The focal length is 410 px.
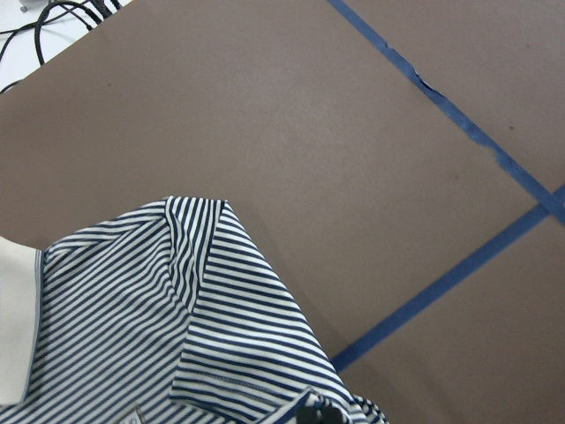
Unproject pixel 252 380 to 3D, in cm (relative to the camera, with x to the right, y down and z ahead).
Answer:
(-2.0, 11.0, 26.5)

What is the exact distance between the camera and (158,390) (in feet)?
0.94

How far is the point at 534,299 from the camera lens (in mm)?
259

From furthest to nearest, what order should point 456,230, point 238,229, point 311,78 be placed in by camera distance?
1. point 311,78
2. point 238,229
3. point 456,230

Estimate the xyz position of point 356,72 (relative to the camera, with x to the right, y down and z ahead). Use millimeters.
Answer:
(61, -116, 344)

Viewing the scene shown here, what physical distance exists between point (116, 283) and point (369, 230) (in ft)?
0.66

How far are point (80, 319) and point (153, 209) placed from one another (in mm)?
101

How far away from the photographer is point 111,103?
0.39 meters

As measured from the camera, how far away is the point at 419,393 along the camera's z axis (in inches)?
10.04

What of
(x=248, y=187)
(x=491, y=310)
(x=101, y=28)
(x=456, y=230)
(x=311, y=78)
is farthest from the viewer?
(x=101, y=28)

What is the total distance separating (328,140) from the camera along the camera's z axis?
328 mm

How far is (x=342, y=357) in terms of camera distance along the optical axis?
0.27m

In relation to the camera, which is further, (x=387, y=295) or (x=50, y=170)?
(x=50, y=170)

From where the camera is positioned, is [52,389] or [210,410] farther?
[52,389]

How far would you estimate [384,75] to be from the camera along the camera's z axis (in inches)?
13.28

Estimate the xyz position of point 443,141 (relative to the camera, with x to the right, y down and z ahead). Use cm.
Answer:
(12.0, -5.2, 30.7)

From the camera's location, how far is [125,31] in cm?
41.7

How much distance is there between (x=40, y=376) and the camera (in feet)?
1.01

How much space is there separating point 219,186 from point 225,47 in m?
0.14

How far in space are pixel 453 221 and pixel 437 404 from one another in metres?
0.12

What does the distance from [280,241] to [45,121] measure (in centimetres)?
27.0

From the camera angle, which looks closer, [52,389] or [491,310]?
[491,310]
